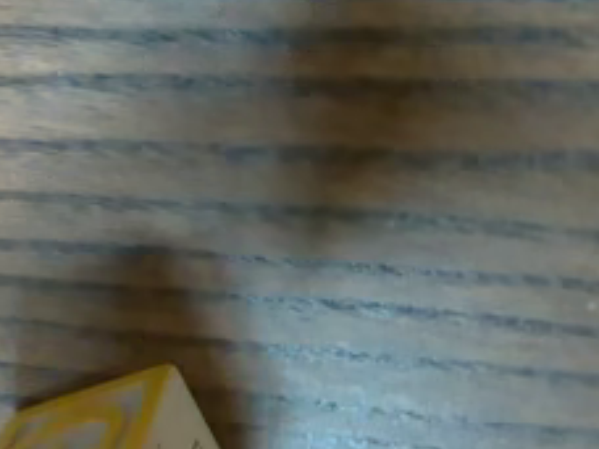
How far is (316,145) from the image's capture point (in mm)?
114

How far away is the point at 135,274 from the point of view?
123 mm

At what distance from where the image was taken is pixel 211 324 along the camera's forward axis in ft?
0.410

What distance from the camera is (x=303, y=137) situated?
0.114 meters

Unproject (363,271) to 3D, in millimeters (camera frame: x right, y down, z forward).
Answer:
(9, 7, 120)

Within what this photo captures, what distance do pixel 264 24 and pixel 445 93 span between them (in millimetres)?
25

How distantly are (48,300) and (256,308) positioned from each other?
0.103ft

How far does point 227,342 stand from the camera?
0.126m

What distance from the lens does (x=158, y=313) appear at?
12.5 centimetres

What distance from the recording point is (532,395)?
4.93 inches

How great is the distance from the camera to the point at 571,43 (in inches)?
4.21

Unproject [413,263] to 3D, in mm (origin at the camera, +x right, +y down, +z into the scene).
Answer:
(15, 5, 119)

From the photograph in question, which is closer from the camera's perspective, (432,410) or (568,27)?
(568,27)

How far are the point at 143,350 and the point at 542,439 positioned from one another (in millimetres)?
60

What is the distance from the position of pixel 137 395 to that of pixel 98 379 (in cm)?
1.1

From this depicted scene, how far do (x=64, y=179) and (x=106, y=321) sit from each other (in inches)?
0.89

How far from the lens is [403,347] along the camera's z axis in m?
0.124

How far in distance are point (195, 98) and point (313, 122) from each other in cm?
1.6

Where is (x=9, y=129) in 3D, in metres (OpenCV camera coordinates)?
(-0.041, -0.013, 0.116)

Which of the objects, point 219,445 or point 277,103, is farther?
point 219,445
